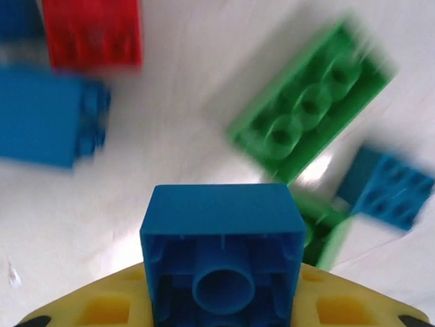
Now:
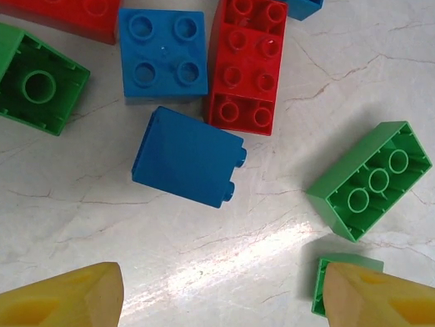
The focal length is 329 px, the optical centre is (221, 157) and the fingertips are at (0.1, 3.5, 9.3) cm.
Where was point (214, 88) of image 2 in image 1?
[46, 17]
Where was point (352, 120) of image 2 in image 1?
[283, 25]
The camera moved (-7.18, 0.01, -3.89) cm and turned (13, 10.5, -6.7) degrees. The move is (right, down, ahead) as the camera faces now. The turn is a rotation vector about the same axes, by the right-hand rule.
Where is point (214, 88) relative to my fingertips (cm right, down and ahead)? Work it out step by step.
Same point in image 1: (46, 17)
Lens distortion: small
Corrected for the turn = (46, 17) rotated by (-13, -10.5, 6.7) degrees = (-8, 65)
Shift in x = -8 - 214 = -222 px
Pixels from centre = -8 - 221 = -229 px
Depth = (focal length * move right - pixels from centre * move ahead) / shift = (329 * (-7.18) - (-229) * (-3.89)) / (-222) = (-2362.22 - 890.81) / (-222) = -3253.03 / (-222) = 14.7 cm
Right of the camera = (x - centre x) * depth / focal length = (214 - 221) * 14.7 / 329 = -0.3 cm
Down from the camera = (y - centre y) * depth / focal length = (88 - 157) * 14.7 / 329 = -3.1 cm
From the fingertips = (right, down, depth) - fingertips = (-0.3, -3.1, 14.7) - (0.1, 3.5, 9.3) = (-0.4, -6.6, 5.4) cm
Between the fingers? no
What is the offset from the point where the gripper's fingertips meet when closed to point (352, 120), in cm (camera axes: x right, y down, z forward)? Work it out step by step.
Same point in image 1: (283, 25)
Lens distortion: small
Corrected for the turn = (283, 25) rotated by (-13, -10.5, 6.7) degrees = (230, 111)
Shift in x = 230 - 352 = -122 px
Pixels from centre = 230 - 221 = 9 px
Depth = (focal length * move right - pixels from centre * move ahead) / shift = (329 * (-7.18) - 9 * (-3.89)) / (-122) = (-2362.22 - (-35.01)) / (-122) = -2327.21 / (-122) = 19.1 cm
Right of the camera = (x - centre x) * depth / focal length = (352 - 221) * 19.1 / 329 = 7.6 cm
Down from the camera = (y - centre y) * depth / focal length = (120 - 157) * 19.1 / 329 = -2.1 cm
From the fingertips = (right, down, depth) - fingertips = (7.6, -2.1, 19.1) - (0.1, 3.5, 9.3) = (7.5, -5.6, 9.8) cm
Between the fingers? no
